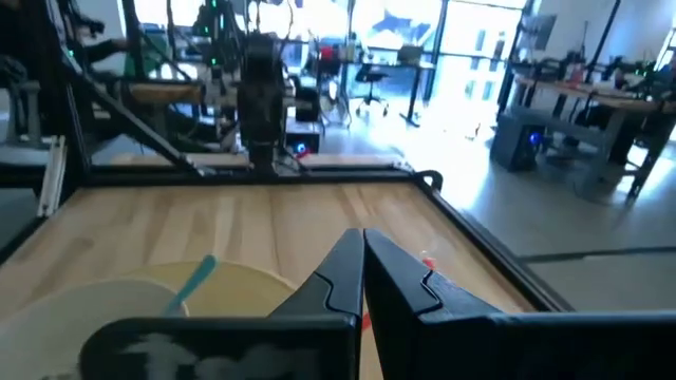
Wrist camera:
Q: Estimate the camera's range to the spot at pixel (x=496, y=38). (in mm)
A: Maybe 4486 mm.
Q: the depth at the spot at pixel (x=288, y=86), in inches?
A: 22.2 in, roughly.
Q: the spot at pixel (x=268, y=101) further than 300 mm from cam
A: yes
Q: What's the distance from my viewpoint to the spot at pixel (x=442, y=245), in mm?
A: It's 611 mm away.
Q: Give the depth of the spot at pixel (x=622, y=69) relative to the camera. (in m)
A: Somewhere near 3.116 m.
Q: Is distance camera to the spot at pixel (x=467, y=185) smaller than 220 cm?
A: no
